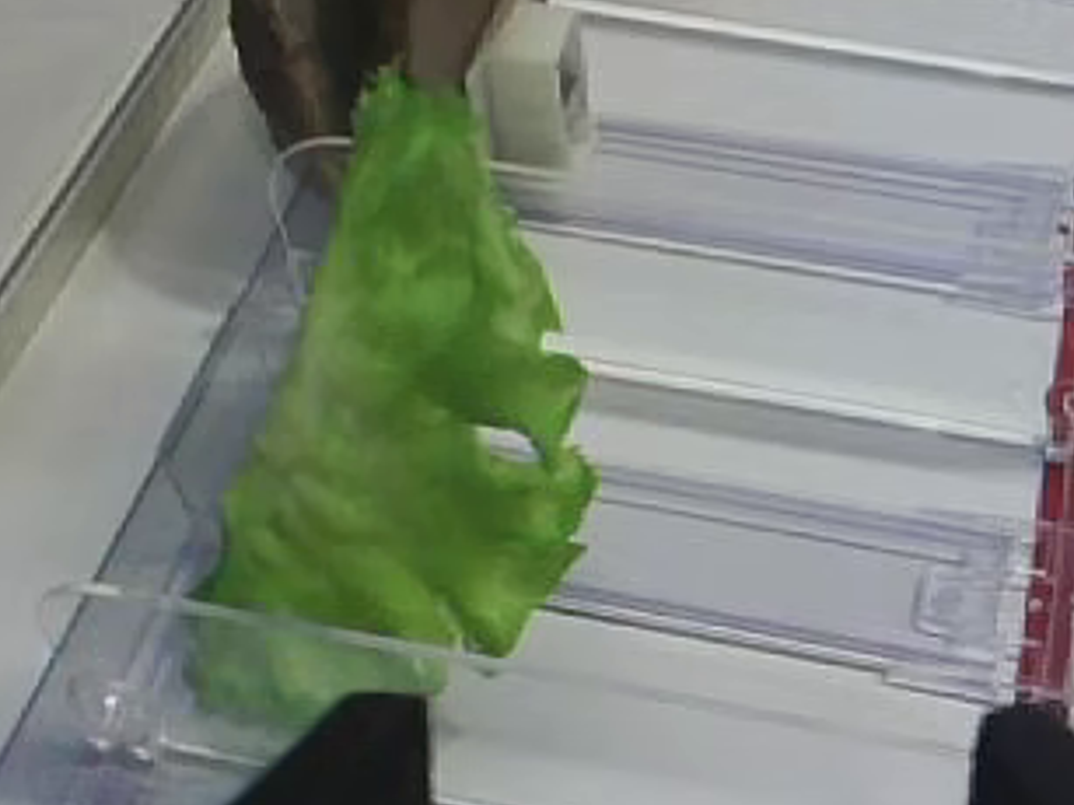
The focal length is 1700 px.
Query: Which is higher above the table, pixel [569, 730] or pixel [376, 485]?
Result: Pixel [376, 485].
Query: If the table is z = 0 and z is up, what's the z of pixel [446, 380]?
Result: 7 cm.
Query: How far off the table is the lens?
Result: 29 cm.
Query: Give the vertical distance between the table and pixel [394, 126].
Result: 9 cm.
